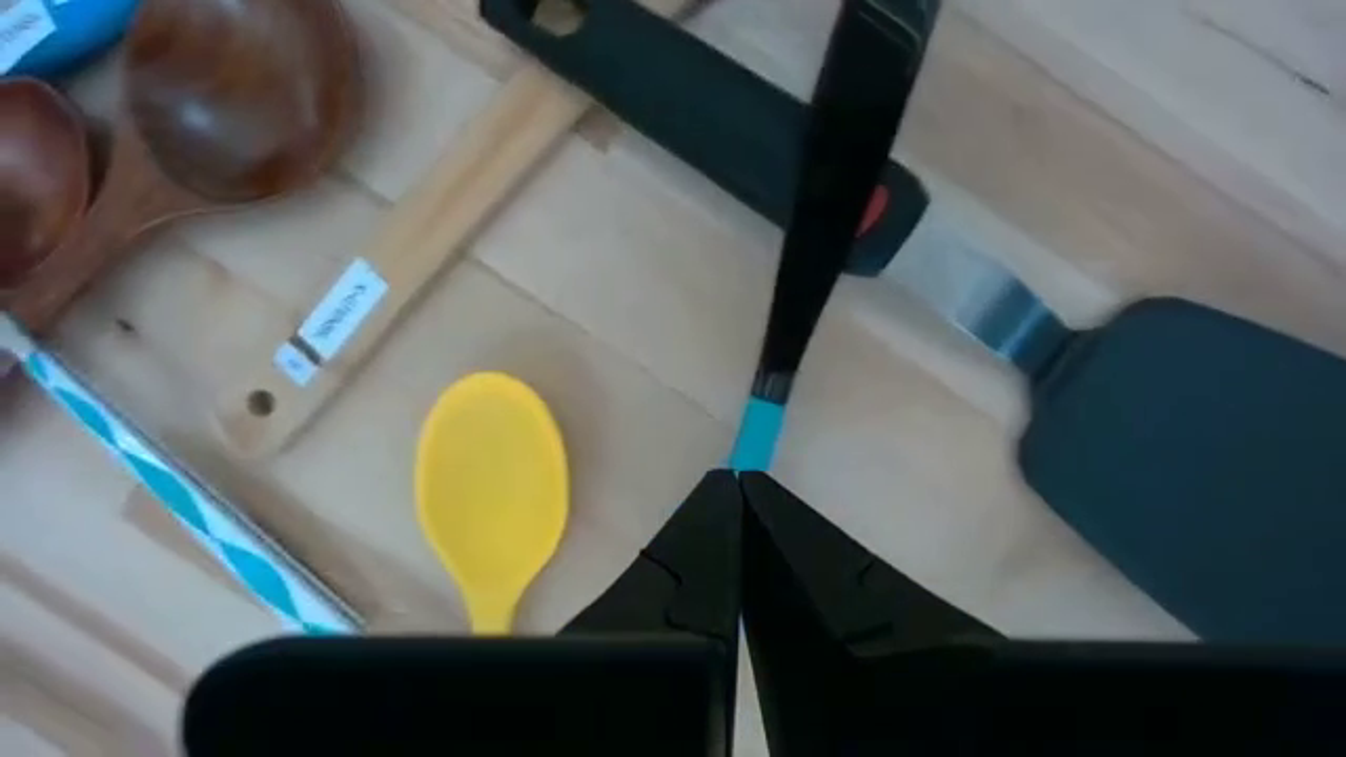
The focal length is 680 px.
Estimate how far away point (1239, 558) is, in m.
0.185
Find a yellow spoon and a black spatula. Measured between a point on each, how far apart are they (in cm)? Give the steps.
Yellow spoon: pixel (493, 480), depth ≈ 19.1 cm
Black spatula: pixel (1185, 440), depth ≈ 18.1 cm
Gap across the image ≈ 18.8 cm
Depth gap = 19.1 − 18.1 = 1.0 cm
Straight-line distance = √(gap across the image² + depth gap²) = √(18.8² + 1.0²) = 18.8 cm
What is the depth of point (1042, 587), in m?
0.197
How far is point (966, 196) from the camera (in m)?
0.181
